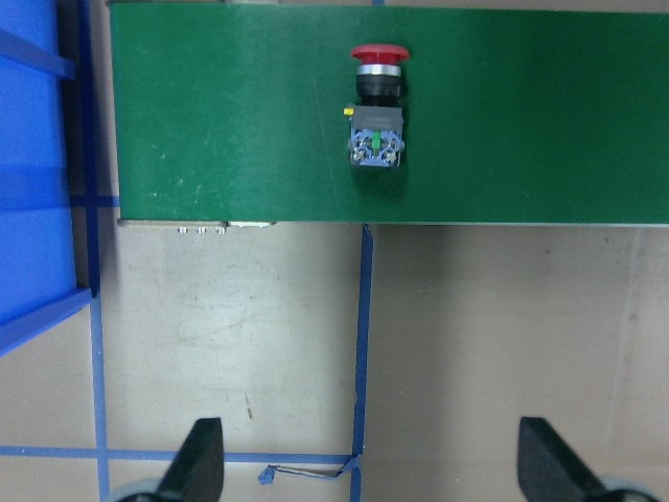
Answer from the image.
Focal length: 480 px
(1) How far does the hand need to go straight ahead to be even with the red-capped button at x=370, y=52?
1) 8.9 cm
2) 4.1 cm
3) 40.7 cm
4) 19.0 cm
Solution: 4
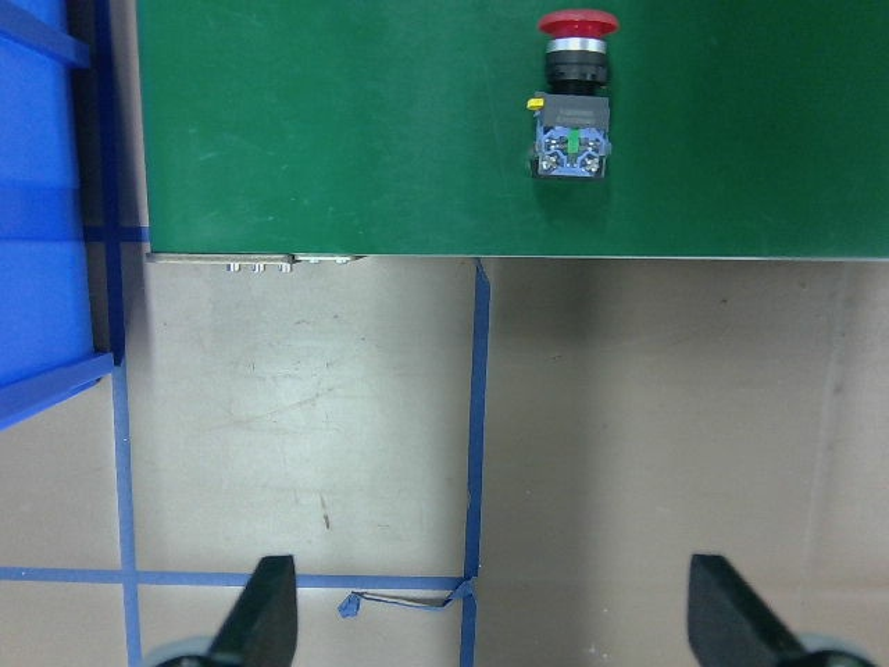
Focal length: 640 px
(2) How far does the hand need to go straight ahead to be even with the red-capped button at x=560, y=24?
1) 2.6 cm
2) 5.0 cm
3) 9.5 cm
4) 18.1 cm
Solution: 4
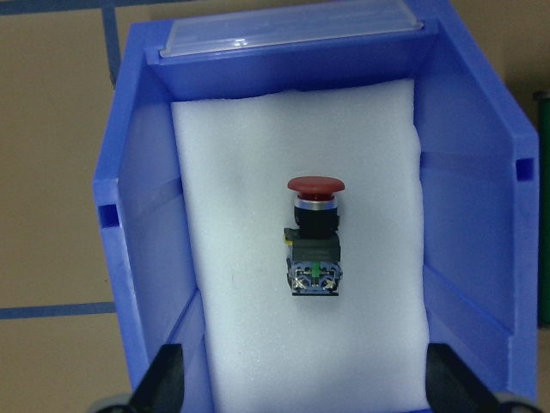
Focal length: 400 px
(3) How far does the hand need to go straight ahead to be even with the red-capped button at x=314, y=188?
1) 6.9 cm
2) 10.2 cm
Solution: 2
